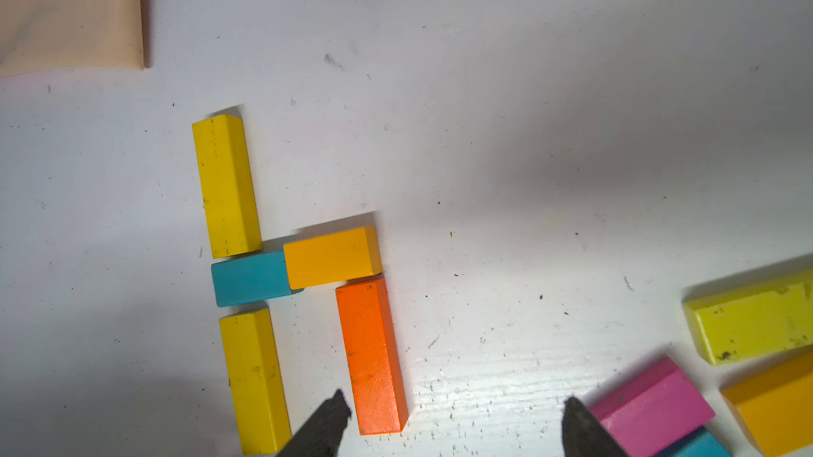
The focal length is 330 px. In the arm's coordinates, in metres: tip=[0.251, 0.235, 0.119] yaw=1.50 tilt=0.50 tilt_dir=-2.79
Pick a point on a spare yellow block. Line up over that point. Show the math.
Spare yellow block: at (794, 304)
Going straight down, the gripper lands at: (483, 318)
Error right in the picture ≈ 0.153 m
Error up in the picture ≈ 0.018 m
Picture right, in the arm's axes = (cos(yaw), sin(yaw)) = (cos(1.50), sin(1.50)) = (0.071, 0.997)
Picture up, in the arm's axes = (-sin(yaw), cos(yaw)) = (-0.997, 0.071)
Move = error right · picture right + error up · picture up = 0.153 · (0.071, 0.997) + 0.018 · (-0.997, 0.071) = (-0.007, 0.154) m
New position = tip + move = (0.251, 0.235) + (-0.007, 0.154) = (0.244, 0.389) m
Length of the move = √((-0.007)² + 0.154²) = 0.154 m
Lined up already (within 0.02 m)? 0.154 ≥ 0.02, so no
